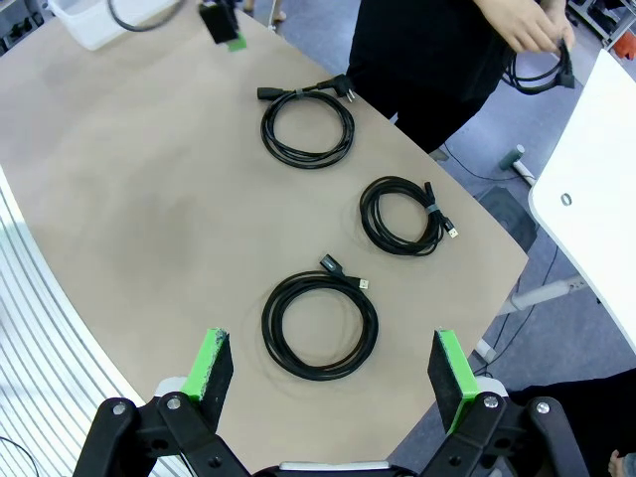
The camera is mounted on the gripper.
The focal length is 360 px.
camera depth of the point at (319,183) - 554 mm
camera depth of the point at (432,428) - 1325 mm
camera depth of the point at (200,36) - 623 mm
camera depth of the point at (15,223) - 587 mm
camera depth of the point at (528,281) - 1564 mm
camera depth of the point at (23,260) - 568 mm
